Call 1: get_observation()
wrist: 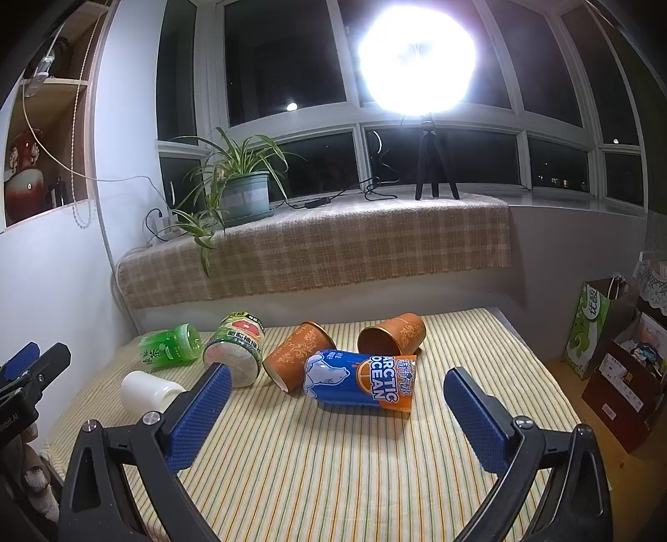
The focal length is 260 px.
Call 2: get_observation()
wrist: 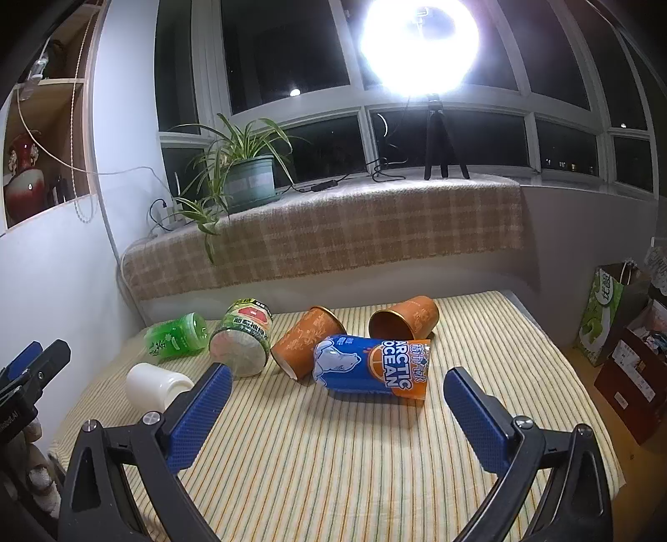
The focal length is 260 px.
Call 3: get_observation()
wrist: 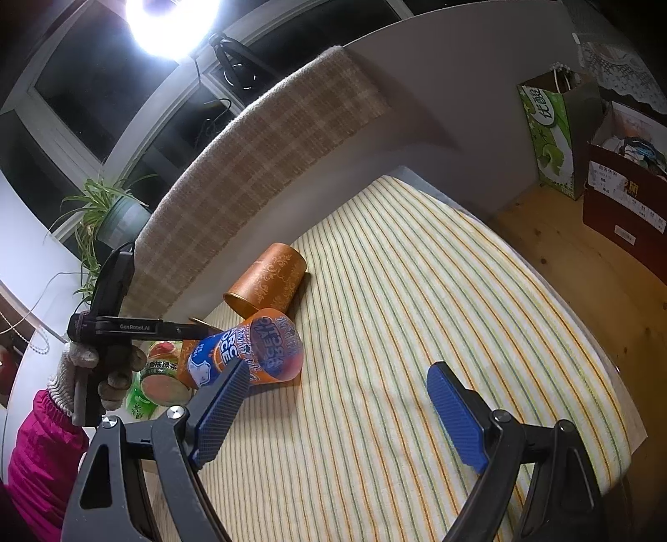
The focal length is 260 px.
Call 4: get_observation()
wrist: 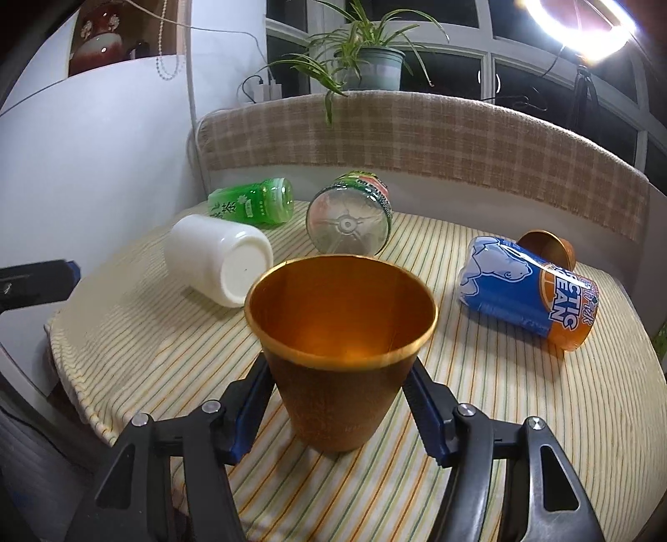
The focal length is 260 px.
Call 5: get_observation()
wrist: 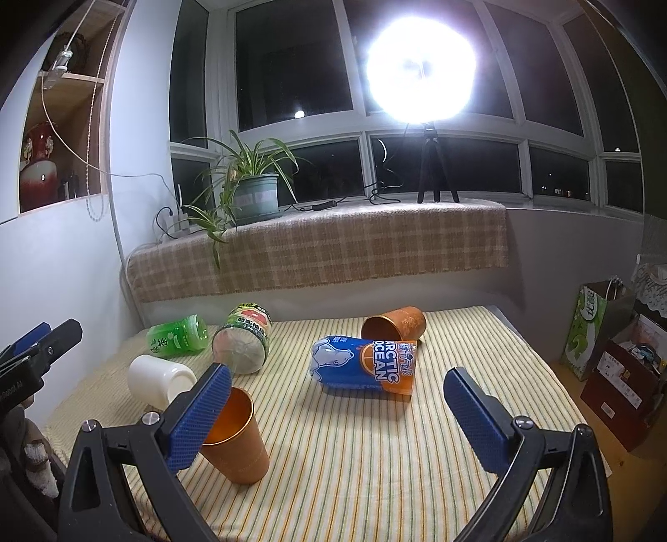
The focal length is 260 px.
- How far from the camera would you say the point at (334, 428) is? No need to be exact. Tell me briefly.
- Around 252 mm.
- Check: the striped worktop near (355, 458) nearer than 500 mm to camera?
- yep
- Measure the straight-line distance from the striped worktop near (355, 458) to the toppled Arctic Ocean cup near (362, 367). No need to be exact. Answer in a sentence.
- I'd say 102 mm.
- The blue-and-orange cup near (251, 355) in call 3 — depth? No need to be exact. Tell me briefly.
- Around 190 mm.
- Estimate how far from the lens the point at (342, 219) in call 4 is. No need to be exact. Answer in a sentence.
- Its depth is about 234 mm.
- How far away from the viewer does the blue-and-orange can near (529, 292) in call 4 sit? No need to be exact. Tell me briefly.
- Somewhere near 150 mm.
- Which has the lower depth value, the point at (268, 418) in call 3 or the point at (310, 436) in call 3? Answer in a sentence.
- The point at (310, 436) in call 3 is closer to the camera.
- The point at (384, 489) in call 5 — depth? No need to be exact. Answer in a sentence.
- The camera is 173 mm from the point at (384, 489) in call 5.
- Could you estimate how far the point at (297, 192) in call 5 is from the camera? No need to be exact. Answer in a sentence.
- That's 1211 mm.
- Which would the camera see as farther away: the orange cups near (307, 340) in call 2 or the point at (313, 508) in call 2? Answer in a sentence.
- The orange cups near (307, 340) in call 2 is the farther one.
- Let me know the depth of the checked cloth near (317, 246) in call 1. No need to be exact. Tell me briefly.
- Maybe 453 mm.
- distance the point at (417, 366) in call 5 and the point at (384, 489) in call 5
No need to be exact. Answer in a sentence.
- That's roughly 187 mm.
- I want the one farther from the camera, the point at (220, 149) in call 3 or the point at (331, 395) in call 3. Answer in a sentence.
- The point at (220, 149) in call 3 lies farther out.
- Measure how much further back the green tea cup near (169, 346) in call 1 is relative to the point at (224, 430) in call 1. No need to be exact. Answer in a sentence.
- My estimate is 112 mm.
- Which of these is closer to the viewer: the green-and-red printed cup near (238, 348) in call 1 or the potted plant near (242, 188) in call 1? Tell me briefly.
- Should be the green-and-red printed cup.
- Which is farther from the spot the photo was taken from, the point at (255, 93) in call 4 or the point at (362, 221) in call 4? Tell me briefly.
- the point at (255, 93) in call 4
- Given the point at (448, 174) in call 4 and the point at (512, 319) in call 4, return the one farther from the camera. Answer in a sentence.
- The point at (448, 174) in call 4 is the farther one.
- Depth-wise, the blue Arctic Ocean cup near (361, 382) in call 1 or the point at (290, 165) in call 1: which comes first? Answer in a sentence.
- The blue Arctic Ocean cup near (361, 382) in call 1 is closer.
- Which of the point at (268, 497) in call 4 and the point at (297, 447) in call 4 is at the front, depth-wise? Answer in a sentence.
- It looks like the point at (268, 497) in call 4 is nearer.
